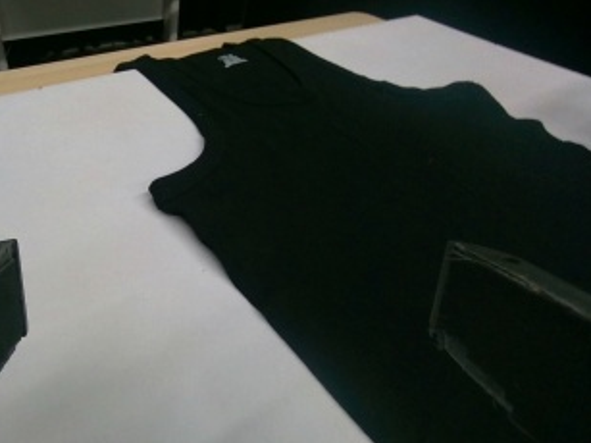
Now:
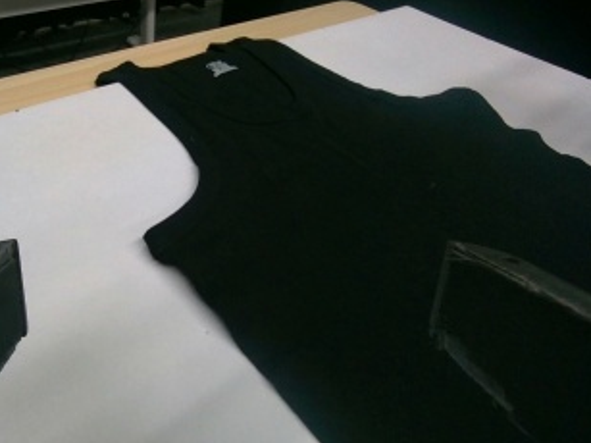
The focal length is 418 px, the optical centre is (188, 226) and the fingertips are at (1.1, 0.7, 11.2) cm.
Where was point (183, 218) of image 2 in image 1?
[187, 176]
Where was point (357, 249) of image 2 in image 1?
[353, 209]
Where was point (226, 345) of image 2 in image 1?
[222, 282]
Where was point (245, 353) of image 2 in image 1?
[239, 289]
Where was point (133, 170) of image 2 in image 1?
[143, 137]
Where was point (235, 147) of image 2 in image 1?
[241, 122]
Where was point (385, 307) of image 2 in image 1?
[378, 257]
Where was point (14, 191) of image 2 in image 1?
[33, 151]
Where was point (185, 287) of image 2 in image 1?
[187, 233]
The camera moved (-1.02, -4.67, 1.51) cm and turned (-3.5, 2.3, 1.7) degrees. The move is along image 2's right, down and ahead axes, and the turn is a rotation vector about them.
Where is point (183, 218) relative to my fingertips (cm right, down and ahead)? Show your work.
Same point in image 1: (187, 176)
Lens distortion: small
Corrected for the turn = (187, 176) rotated by (3.5, -2.3, -1.7) degrees = (168, 150)
Disparity in y = 150 - 218 = -68 px
Pixels from centre = 150 - 226 = -76 px
Depth = (focal length * move down - pixels from centre * move ahead) / disparity = (418 * (-4.67) - (-76) * 1.51) / (-68) = (-1952.06 - (-114.76)) / (-68) = -1837.3 / (-68) = 27.0 cm
Right of the camera = (x - centre x) * depth / focal length = (183 - 188) * 27.0 / 418 = -0.3 cm
Down from the camera = (y - centre y) * depth / focal length = (218 - 226) * 27.0 / 418 = -0.5 cm
From the fingertips = (right, down, depth) - fingertips = (-0.3, -0.5, 27.0) - (1.1, 0.7, 11.2) = (-1.4, -1.2, 15.8) cm
Between the fingers? no
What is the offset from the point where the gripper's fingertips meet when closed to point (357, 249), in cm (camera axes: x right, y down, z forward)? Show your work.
Same point in image 1: (353, 209)
Lens distortion: small
Corrected for the turn = (353, 209) rotated by (3.5, -2.3, -1.7) degrees = (334, 179)
Disparity in y = 179 - 249 = -70 px
Pixels from centre = 179 - 226 = -47 px
Depth = (focal length * move down - pixels from centre * move ahead) / disparity = (418 * (-4.67) - (-47) * 1.51) / (-70) = (-1952.06 - (-70.97)) / (-70) = -1881.09 / (-70) = 26.9 cm
Right of the camera = (x - centre x) * depth / focal length = (357 - 188) * 26.9 / 418 = 10.9 cm
Down from the camera = (y - centre y) * depth / focal length = (249 - 226) * 26.9 / 418 = 1.5 cm
From the fingertips = (right, down, depth) - fingertips = (10.9, 1.5, 26.9) - (1.1, 0.7, 11.2) = (9.8, 0.8, 15.7) cm
Between the fingers? no
